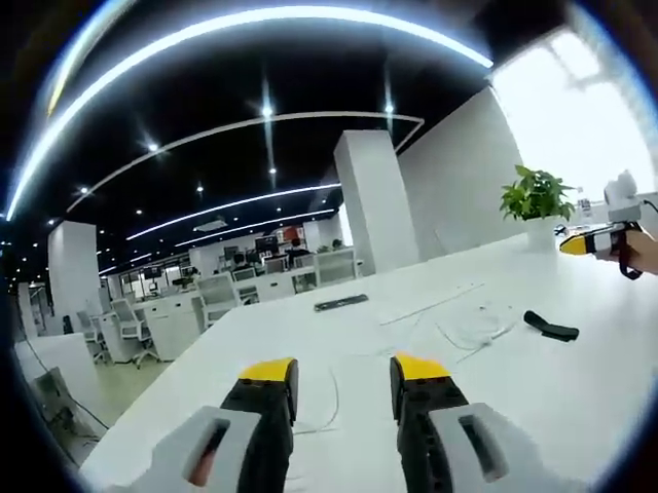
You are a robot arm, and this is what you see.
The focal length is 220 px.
Report the depth value at the surface at [277, 171].
1) 41.6 ft
2) 75.6 ft
3) 22.8 ft
4) 12.6 ft
4
please estimate depth for the surface at [360, 160]
1) 8.9 ft
2) 13.8 ft
1
Estimate the distance from the camera to the surface at [361, 378].
1) 0.7 ft
2) 1.2 ft
1
Is it the case that the surface at [255, 337] lies farther from the camera than the surface at [182, 402]?
1) No
2) Yes
2
Work out how far the surface at [182, 402] is from the surface at [255, 337].
1) 0.2 ft
2) 0.1 ft
3) 0.4 ft
4) 0.9 ft
4
What's the length of the vector from the surface at [360, 160] to the surface at [277, 171]?
1) 3.5 ft
2) 6.2 ft
2
